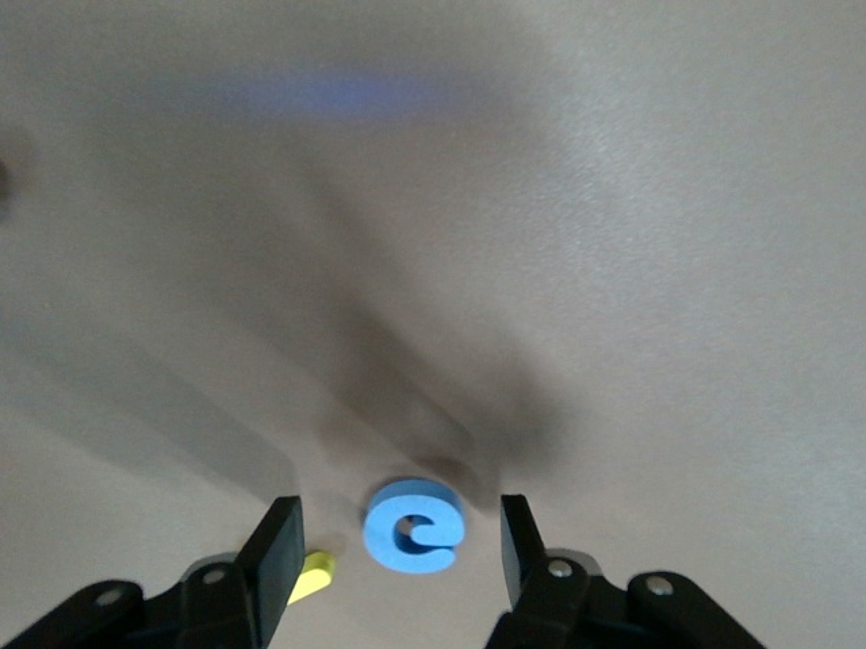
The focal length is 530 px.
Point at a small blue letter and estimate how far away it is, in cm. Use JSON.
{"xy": [422, 550], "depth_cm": 16.0}
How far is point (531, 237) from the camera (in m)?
0.133
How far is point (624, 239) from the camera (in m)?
0.133
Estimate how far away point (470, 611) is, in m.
0.178
